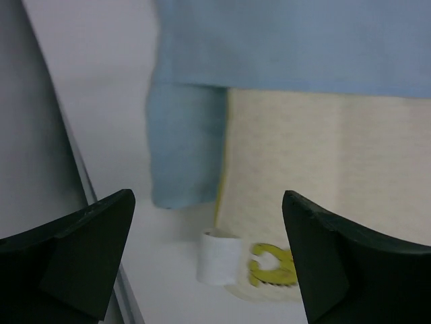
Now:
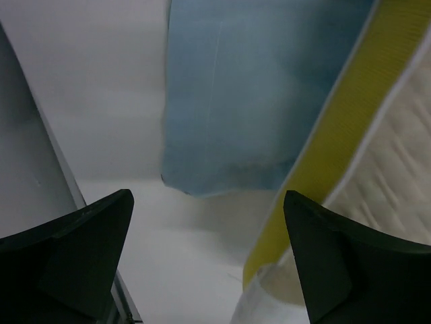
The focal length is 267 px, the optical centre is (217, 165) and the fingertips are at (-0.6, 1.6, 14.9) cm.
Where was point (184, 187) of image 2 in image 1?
[166, 206]
